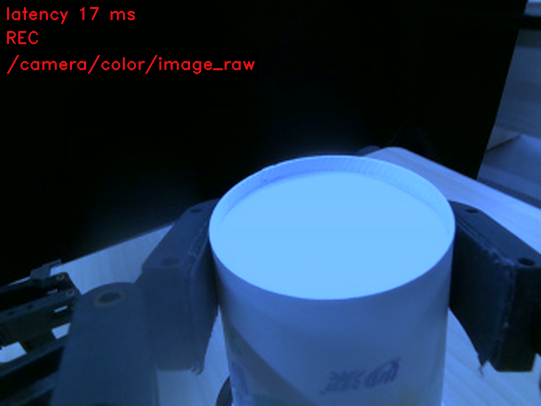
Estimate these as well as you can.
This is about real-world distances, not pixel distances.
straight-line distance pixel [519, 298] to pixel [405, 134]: 1.45 m
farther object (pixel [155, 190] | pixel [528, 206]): pixel [155, 190]
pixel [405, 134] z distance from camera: 1.40 m
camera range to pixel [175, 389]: 0.29 m
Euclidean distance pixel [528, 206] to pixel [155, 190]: 0.91 m
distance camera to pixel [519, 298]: 0.07 m
